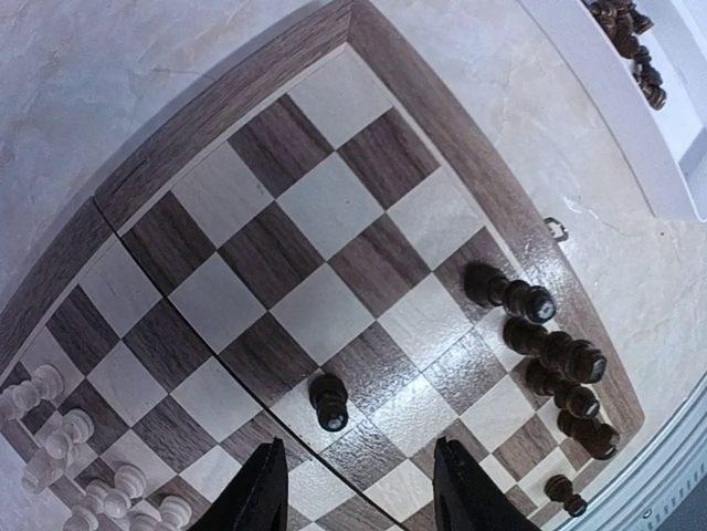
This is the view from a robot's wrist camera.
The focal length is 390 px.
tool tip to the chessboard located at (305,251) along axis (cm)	7.3
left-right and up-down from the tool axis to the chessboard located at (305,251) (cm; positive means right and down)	(-2.0, -2.7)
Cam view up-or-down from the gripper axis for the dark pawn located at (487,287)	up
